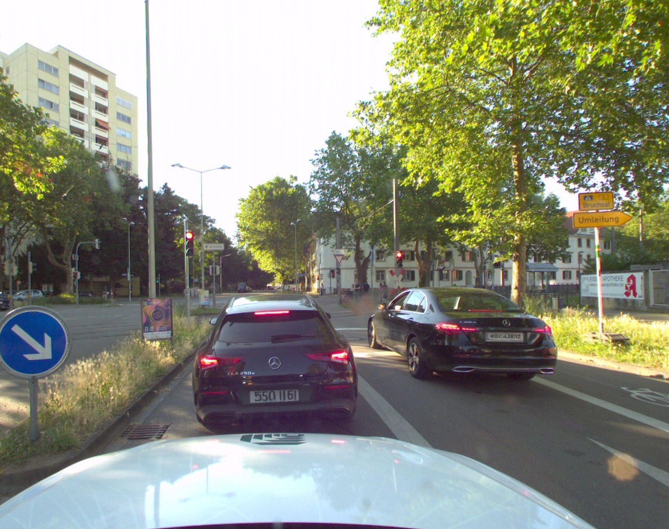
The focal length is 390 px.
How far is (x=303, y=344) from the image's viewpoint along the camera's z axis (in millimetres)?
3692

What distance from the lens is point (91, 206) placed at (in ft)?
135

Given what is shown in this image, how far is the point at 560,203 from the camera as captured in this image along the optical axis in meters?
55.7

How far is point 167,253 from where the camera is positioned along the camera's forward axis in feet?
182

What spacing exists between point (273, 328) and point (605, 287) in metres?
24.5

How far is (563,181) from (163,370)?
1938 centimetres

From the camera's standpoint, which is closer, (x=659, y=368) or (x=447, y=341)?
(x=447, y=341)

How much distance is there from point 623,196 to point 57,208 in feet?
131

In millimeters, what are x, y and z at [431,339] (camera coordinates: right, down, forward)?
(1300, 1070, 5851)

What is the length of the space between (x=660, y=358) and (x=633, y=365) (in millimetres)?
440

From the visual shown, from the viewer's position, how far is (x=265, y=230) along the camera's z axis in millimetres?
61103

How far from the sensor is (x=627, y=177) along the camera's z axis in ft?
58.9

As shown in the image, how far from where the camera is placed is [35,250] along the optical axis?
48.9m

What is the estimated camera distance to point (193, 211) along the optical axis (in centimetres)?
6333

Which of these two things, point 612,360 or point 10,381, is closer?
point 10,381

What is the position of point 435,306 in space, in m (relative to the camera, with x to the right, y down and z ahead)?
(1.47, 0.65, 6.39)

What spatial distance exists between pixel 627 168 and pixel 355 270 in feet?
140

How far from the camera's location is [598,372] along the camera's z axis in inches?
296

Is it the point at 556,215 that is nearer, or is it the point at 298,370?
the point at 298,370

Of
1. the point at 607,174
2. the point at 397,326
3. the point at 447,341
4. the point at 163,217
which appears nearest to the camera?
the point at 447,341

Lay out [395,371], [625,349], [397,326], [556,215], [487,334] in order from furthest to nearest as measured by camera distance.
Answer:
[556,215] → [625,349] → [397,326] → [395,371] → [487,334]

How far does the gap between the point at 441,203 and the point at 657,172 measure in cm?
2364

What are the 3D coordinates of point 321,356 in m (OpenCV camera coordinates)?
(-0.16, 0.86, 3.70)
